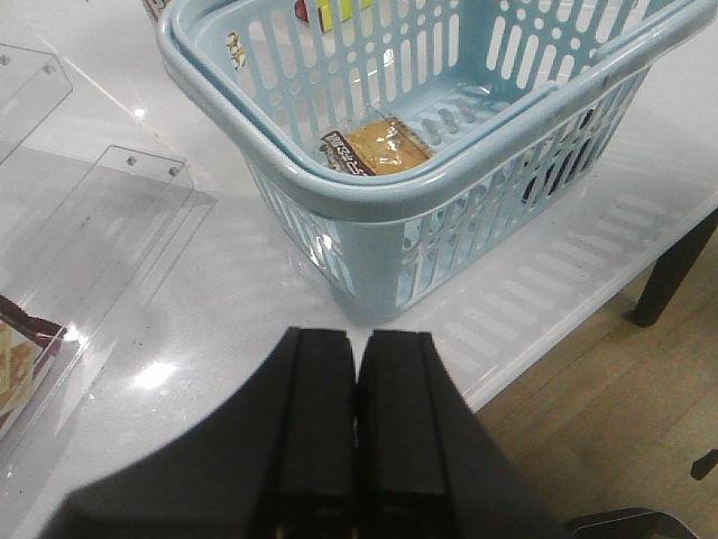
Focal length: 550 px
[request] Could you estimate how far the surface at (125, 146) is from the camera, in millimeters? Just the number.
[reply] 546
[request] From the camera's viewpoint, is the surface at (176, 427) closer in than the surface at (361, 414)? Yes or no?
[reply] No.
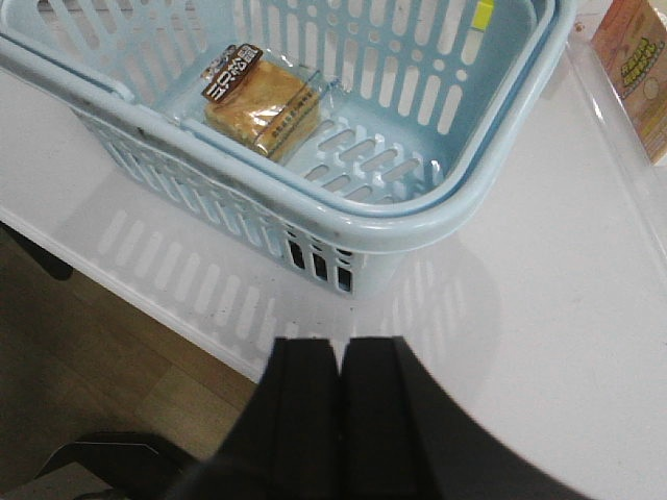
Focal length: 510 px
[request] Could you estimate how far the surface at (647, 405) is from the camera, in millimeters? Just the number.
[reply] 370
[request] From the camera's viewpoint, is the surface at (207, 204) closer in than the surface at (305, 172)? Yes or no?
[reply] Yes.
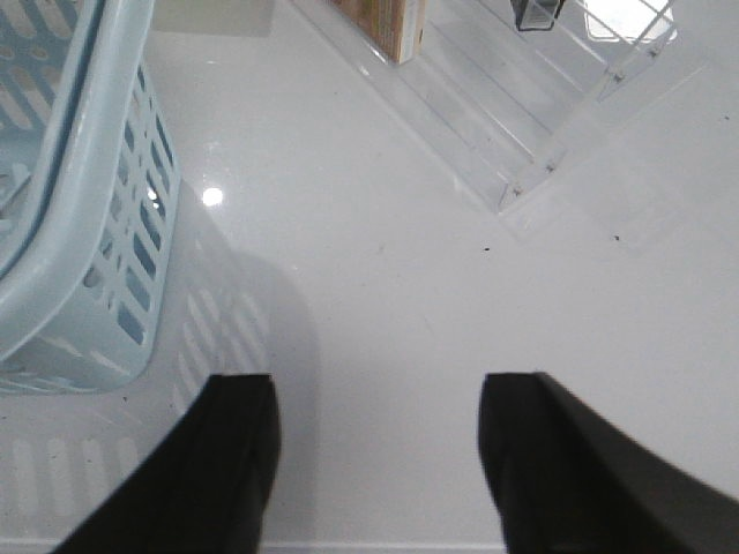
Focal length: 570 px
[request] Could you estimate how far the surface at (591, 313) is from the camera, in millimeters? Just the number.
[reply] 359
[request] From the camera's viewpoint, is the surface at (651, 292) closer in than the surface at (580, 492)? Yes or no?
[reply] No.
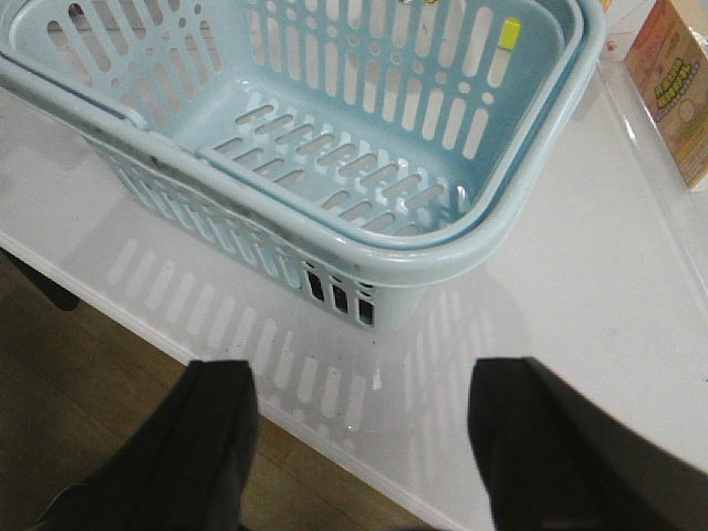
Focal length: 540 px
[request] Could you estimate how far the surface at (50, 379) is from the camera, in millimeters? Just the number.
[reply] 1179
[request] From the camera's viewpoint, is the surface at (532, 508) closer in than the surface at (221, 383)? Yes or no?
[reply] Yes.
